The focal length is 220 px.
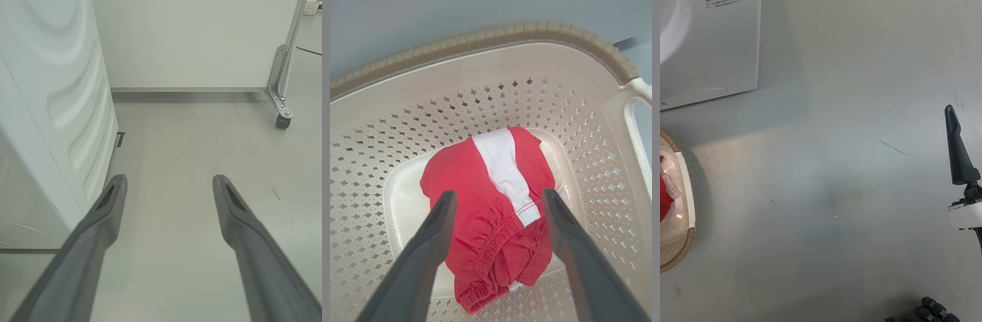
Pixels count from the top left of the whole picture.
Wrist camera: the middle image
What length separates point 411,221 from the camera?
24.4cm

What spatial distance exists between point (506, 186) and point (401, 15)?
13.5 centimetres

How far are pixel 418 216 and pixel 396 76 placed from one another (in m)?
0.149

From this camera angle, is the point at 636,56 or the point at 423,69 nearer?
the point at 423,69

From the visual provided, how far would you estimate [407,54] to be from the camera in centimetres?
15.7

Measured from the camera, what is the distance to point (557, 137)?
25.2cm

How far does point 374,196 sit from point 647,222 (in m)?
0.253

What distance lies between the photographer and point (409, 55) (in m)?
0.156

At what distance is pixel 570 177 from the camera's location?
0.252 meters

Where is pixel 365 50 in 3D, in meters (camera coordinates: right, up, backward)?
(-0.088, 0.077, -0.155)

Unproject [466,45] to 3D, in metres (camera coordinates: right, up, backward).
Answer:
(-0.017, 0.079, -0.151)

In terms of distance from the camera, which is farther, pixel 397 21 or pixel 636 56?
pixel 636 56

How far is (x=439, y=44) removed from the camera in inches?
6.03

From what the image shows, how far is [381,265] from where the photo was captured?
0.740 feet

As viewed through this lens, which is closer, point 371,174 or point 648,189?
point 648,189

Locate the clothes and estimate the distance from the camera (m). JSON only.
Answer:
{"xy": [474, 178], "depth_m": 0.177}

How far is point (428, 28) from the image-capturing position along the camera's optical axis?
0.482 ft

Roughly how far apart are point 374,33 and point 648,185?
20.7cm
